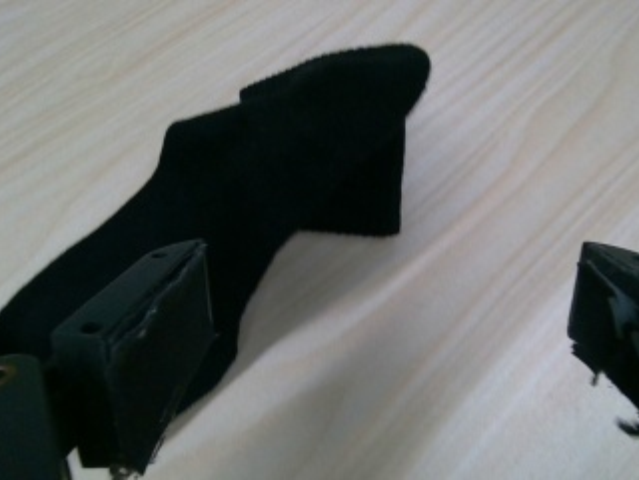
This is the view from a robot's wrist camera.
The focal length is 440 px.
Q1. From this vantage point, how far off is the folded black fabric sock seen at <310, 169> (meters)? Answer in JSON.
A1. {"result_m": 0.167}

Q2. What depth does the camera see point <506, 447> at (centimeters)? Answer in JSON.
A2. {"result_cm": 14.6}

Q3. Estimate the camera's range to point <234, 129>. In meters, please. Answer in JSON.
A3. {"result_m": 0.176}

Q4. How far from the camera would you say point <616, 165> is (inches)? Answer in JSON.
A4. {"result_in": 7.1}

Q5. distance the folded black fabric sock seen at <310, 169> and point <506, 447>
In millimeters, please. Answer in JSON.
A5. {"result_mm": 122}

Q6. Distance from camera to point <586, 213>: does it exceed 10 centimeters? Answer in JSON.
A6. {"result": true}

